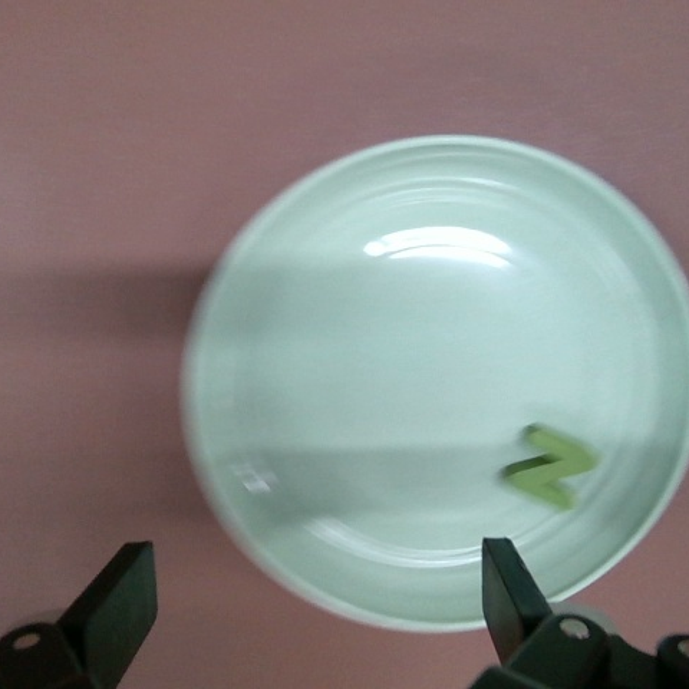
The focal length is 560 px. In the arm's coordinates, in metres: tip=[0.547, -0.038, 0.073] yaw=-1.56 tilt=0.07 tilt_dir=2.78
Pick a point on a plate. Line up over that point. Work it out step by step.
Plate: pixel (442, 294)
Spot straight below the gripper: (332, 454)
Offset right in the image ≈ 0.047 m
Offset up in the image ≈ 0.067 m
Image right, in the arm's axes = (cos(yaw), sin(yaw)) = (cos(-1.56), sin(-1.56)) = (0.011, -1.000)
Image up, in the arm's axes = (-sin(yaw), cos(yaw)) = (1.000, 0.011)
Move = offset right × image right + offset up × image up = 0.047 × (0.011, -1.000) + 0.067 × (1.000, 0.011) = (0.068, -0.046) m
Target = tip + move = (0.547, -0.038) + (0.068, -0.046) = (0.615, -0.084) m
Distance to move = √(0.068² + (-0.046)²) = 0.082 m
Already lined up (within 0.02 m)? 0.082 ≥ 0.02, so no
